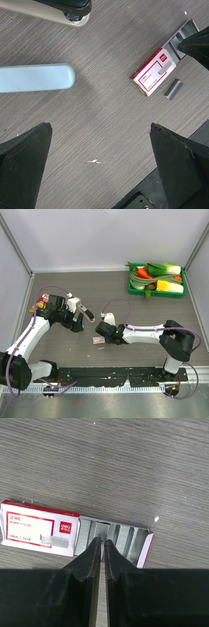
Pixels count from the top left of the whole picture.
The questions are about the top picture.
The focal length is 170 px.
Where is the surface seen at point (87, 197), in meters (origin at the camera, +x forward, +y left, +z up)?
(0.296, 0.030, -0.163)

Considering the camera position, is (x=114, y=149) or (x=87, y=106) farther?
(x=114, y=149)

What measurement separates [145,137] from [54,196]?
18.4 centimetres

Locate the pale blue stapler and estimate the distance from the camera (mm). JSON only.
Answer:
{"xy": [25, 78], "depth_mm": 185}

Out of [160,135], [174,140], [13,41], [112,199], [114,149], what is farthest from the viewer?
[112,199]

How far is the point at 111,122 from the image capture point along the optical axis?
27.6 centimetres

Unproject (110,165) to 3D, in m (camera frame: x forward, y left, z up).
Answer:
(0.293, -0.009, -0.105)

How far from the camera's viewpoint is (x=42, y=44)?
0.223 m

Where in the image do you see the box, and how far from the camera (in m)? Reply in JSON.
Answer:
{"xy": [153, 71], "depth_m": 0.263}

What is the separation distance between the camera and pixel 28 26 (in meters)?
0.214

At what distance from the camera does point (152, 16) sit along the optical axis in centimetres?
25.5

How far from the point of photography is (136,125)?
0.289m

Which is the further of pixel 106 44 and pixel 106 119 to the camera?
pixel 106 119

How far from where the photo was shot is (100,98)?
10.31 inches

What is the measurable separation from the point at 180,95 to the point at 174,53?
0.076 m

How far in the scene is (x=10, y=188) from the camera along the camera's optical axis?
0.082 metres

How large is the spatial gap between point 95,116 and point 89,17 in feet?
0.461

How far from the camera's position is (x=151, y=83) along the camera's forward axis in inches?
10.48

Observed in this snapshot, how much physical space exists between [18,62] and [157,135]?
0.193 m
